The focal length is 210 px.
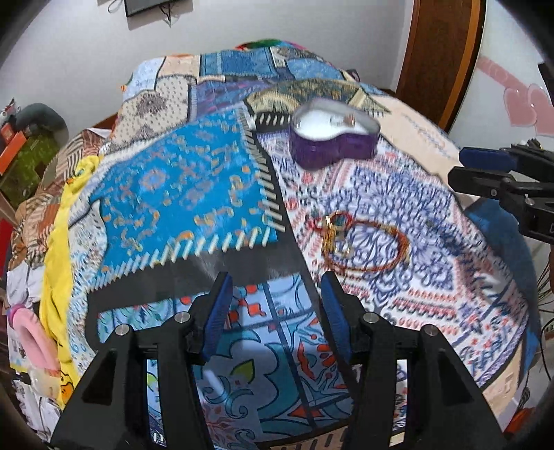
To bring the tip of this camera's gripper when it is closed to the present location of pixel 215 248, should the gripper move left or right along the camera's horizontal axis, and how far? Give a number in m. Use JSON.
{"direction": "left", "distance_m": 0.046}

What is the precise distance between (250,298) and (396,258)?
11.3cm

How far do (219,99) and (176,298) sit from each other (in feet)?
1.51

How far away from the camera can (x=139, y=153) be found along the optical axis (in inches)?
10.25

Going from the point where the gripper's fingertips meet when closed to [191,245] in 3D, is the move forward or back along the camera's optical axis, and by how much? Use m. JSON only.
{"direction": "forward", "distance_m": 0.020}

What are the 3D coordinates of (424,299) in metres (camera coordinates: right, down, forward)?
(0.102, 0.053, 0.116)

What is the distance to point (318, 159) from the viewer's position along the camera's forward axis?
20.1cm

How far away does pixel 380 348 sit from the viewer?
0.06m

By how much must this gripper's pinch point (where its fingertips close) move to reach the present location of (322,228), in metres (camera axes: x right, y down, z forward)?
(0.038, -0.030, 0.045)

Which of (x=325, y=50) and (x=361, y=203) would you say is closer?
(x=361, y=203)

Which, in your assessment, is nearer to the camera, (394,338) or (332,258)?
(394,338)

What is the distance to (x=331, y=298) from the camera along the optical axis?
0.10 m

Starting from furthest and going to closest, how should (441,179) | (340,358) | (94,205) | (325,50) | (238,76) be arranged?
1. (325,50)
2. (238,76)
3. (94,205)
4. (441,179)
5. (340,358)

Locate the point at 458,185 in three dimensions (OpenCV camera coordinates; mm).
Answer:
(128, -27, 108)

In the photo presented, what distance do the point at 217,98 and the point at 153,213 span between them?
1.347 ft

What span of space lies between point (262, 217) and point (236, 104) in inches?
10.56

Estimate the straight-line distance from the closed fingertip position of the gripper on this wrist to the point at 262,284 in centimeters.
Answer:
2.0

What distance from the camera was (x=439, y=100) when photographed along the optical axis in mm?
1201

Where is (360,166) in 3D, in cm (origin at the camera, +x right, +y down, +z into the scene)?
(8.7, -5.9, 20.5)

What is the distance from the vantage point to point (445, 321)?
0.10m

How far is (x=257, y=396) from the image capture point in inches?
3.90

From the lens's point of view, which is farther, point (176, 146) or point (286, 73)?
point (286, 73)

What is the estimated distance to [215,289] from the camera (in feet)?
0.32

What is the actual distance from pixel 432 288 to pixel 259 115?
0.26m

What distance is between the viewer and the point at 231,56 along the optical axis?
0.58 metres

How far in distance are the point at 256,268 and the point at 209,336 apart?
80 millimetres

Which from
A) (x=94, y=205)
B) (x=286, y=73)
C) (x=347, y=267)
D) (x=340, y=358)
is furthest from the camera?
(x=286, y=73)
